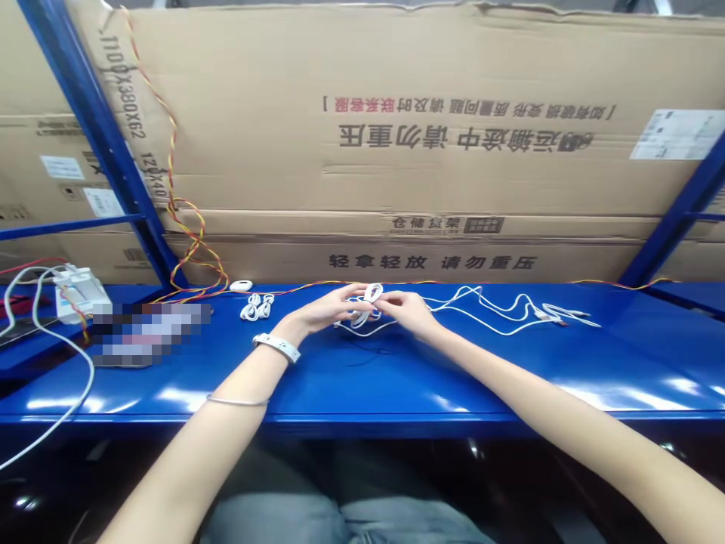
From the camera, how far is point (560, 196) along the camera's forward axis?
503 mm

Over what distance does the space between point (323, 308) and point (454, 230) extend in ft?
1.19

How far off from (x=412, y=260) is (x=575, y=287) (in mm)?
433

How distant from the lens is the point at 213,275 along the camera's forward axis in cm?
57.6

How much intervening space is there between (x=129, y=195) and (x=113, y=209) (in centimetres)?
9.4

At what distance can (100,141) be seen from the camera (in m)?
0.41

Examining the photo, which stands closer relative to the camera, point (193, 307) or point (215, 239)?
point (193, 307)

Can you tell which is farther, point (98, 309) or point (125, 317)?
point (125, 317)

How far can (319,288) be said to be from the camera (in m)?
0.58

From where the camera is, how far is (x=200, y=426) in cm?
20.6

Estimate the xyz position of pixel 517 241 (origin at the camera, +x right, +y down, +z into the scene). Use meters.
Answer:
(0.352, -0.094, 0.556)

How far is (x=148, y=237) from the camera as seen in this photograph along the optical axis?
0.51 metres

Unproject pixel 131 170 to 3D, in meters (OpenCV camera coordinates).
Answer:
(-0.445, -0.258, 0.443)

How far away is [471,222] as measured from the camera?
51.1 cm

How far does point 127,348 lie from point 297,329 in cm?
28.4

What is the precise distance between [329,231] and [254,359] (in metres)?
0.35

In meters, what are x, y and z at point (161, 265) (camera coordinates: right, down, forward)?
(-0.473, -0.020, 0.547)

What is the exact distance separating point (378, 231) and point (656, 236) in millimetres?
645

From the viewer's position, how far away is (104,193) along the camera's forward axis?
48.3cm

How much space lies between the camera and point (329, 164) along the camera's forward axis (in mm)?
434
